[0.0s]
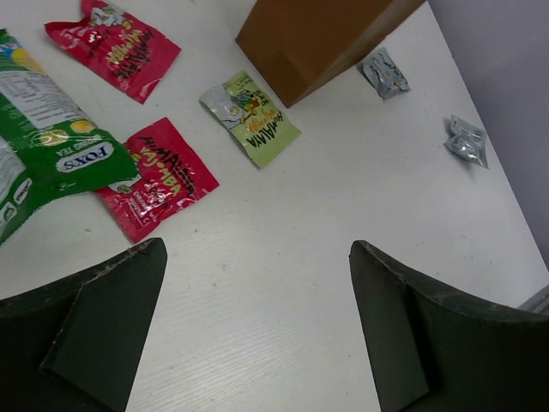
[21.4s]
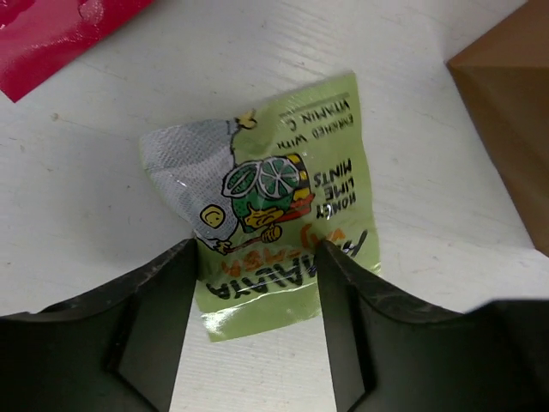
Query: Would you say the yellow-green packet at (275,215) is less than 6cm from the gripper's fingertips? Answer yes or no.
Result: Yes.
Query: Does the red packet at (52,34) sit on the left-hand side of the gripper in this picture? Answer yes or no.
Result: Yes.
